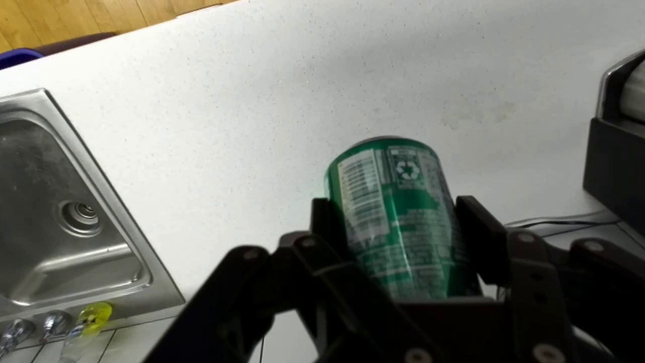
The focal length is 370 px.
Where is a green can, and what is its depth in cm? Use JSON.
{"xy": [386, 187], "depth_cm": 14.3}
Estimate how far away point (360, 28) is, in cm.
59.9
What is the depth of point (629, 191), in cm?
65.6
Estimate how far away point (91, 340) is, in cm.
88.7
